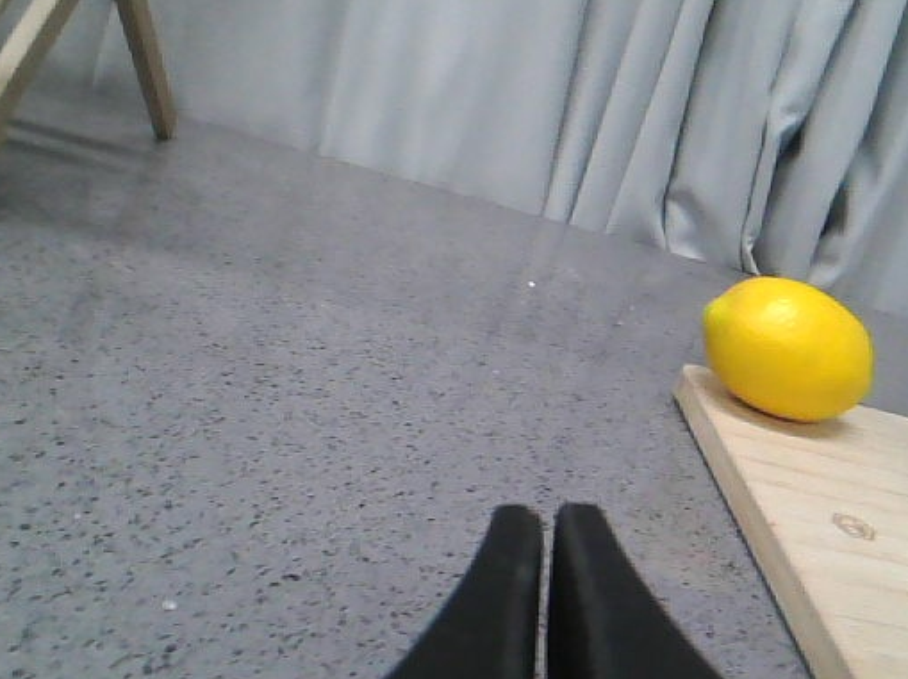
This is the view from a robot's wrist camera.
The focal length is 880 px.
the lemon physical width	75 mm
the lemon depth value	393 mm
